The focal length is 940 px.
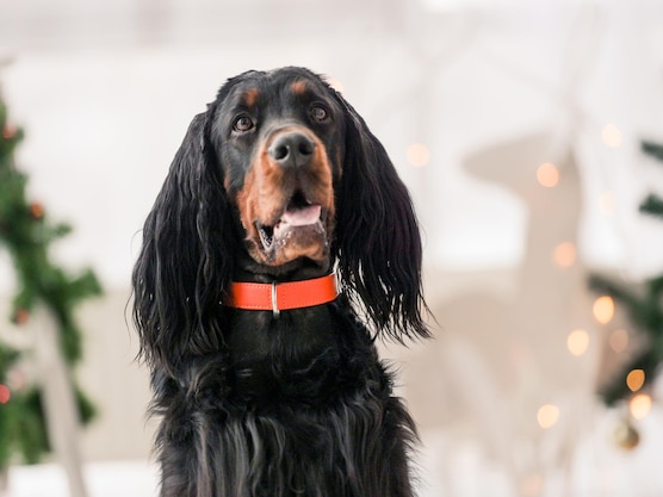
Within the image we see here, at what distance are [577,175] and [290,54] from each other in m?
1.20

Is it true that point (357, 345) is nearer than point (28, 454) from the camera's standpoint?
Yes

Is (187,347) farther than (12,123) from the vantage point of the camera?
No

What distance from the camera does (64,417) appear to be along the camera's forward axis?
3.14 meters

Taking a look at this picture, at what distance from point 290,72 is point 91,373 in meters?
2.60

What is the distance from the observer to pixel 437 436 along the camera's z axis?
12.1 feet

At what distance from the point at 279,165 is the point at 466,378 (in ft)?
8.42

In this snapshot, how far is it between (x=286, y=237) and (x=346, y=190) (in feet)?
0.68

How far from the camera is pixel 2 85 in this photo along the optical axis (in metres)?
3.60

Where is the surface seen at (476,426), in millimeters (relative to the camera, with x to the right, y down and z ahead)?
(568, 696, 3682)

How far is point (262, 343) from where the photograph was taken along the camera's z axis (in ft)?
4.32

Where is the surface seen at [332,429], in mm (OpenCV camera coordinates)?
(1, 246, 1276)

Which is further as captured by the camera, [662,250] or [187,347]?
[662,250]

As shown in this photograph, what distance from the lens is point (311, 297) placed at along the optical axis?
1318 millimetres

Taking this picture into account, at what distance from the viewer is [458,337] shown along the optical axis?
3.64 m

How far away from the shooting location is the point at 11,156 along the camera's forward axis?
305cm

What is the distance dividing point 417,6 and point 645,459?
2021 mm

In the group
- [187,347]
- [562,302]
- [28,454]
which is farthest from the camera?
[562,302]

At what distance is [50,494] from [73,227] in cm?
119

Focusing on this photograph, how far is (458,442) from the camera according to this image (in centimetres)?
368

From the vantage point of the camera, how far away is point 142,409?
143 inches

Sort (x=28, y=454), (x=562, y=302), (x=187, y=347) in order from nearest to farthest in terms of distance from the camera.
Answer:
(x=187, y=347) < (x=28, y=454) < (x=562, y=302)

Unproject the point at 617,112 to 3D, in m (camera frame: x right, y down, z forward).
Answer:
(1.12, -0.53, 3.67)
